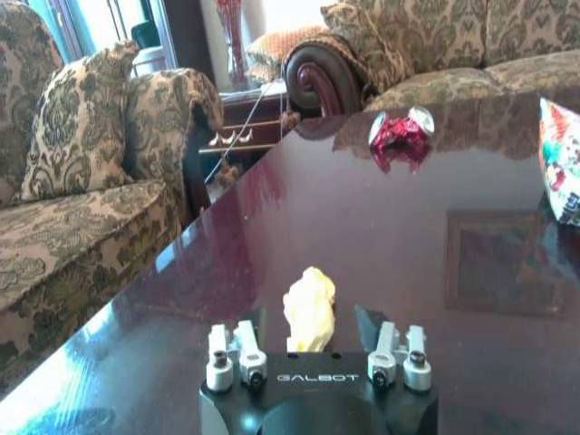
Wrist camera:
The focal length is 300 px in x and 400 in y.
(1) The surface at [297, 265] vs the yellow wrapper seen at [311, 307]: is the first one farther from the camera? (Y/N)
Solution: Y
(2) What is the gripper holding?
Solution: Nothing clearly; a crumpled pale yellow item lies just ahead
(3) For the log: distance between the surface at [168, 391] and the yellow wrapper seen at [311, 307]? Answer in centimetres.
Solution: Estimated: 11 centimetres.
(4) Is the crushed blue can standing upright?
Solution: The crushed can is red and silver, not blue, and it's lying on its side.
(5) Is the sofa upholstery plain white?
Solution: No, it has a dark leafy pattern on a tan background.
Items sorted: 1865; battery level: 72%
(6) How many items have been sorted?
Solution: 1865 items have been sorted.
(7) Estimate depth: the surface at [439, 361]. Answer in centimetres.
Solution: Maybe 18 centimetres.
